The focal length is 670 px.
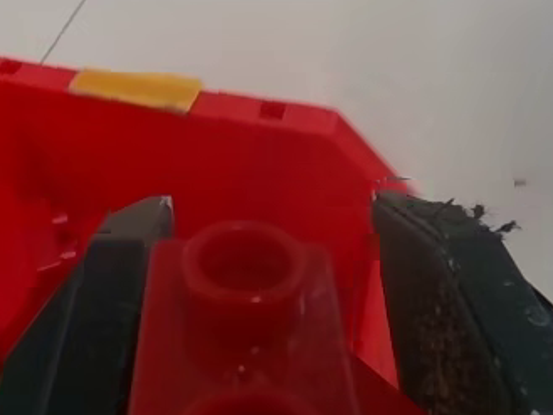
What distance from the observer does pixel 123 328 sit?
68 millimetres

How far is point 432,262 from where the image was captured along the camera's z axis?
0.257 feet

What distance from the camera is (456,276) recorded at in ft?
0.24

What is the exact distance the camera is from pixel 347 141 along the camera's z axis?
0.604ft

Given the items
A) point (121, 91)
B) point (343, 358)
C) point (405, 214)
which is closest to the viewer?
point (343, 358)

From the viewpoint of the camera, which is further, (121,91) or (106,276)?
(121,91)

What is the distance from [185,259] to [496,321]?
0.103 ft

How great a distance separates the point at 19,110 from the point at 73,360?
0.16 meters

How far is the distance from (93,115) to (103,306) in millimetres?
137

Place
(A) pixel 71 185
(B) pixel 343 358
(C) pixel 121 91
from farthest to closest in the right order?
(A) pixel 71 185 → (C) pixel 121 91 → (B) pixel 343 358

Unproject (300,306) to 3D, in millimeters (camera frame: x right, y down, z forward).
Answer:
(2, 10, 67)

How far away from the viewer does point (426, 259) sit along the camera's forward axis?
0.08 meters

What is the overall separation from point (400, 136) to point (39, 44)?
0.19 meters

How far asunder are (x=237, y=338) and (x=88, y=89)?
0.14 meters

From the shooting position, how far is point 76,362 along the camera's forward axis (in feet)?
0.21

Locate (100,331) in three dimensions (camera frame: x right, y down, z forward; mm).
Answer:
(-18, 13, 67)

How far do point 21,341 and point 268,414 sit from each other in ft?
0.09

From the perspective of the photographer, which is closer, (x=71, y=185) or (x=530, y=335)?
(x=530, y=335)

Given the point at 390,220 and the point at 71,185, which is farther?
the point at 71,185

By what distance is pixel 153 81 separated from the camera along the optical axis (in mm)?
191

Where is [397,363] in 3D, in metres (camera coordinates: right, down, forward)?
(0.016, 0.021, 0.091)

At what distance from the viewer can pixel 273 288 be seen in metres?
0.07

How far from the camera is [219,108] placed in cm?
18.7
